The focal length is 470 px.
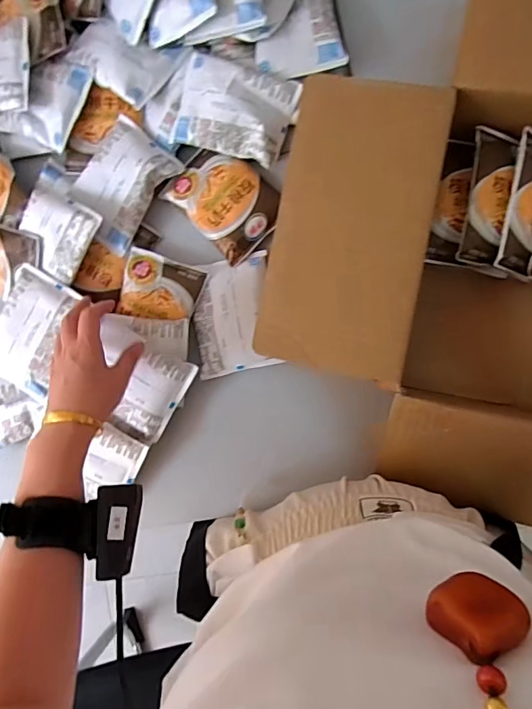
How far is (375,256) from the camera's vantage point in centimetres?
40.2

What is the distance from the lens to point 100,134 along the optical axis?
0.54 metres

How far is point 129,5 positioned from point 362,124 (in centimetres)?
30.5

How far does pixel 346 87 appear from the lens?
0.40 metres

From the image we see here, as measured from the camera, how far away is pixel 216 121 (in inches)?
19.74

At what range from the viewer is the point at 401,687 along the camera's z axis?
0.596 feet

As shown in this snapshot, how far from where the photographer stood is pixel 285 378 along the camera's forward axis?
0.50 meters

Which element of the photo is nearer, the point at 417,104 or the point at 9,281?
the point at 417,104

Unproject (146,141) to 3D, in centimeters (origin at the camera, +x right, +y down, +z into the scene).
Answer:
(-13.6, -24.2, 53.1)

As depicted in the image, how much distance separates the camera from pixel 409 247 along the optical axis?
39.9 cm

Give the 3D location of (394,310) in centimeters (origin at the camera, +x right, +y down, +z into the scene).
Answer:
(11.1, -3.8, 40.1)

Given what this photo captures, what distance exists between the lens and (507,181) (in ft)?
1.45

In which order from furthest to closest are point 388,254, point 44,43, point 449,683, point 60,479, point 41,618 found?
point 44,43
point 388,254
point 60,479
point 41,618
point 449,683

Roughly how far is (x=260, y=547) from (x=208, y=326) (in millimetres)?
245

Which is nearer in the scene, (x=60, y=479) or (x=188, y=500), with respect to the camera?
(x=60, y=479)

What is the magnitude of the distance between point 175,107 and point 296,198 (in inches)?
8.51

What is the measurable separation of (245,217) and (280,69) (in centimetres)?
16.3

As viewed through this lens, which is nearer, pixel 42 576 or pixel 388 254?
pixel 42 576

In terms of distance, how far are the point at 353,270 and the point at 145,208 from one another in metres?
0.26

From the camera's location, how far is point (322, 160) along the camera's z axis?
41.2 centimetres

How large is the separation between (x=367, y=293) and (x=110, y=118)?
1.209 ft

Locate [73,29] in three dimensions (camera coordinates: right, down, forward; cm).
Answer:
(-22.7, -38.3, 54.9)

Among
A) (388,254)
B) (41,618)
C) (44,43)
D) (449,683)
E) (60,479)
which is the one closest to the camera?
(449,683)
